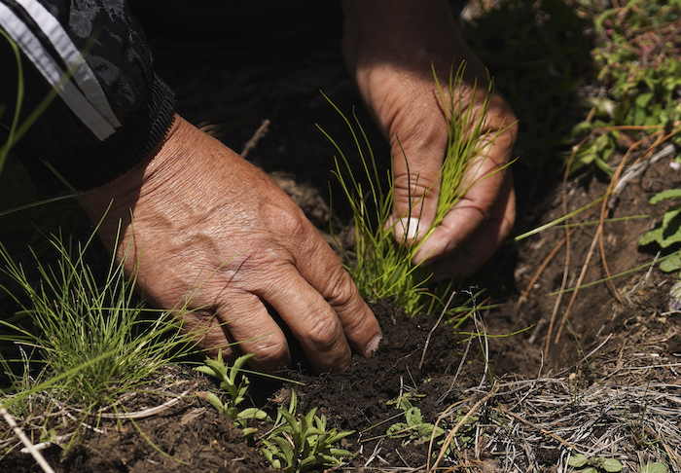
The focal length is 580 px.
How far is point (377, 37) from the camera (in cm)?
38.9
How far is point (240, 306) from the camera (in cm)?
31.0
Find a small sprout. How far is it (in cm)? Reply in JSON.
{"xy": [232, 391], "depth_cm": 28.6}
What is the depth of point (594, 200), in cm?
40.9
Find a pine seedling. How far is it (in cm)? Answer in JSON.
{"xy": [376, 203], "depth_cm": 37.7}
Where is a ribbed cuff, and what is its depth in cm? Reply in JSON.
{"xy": [113, 148], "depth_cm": 29.9}
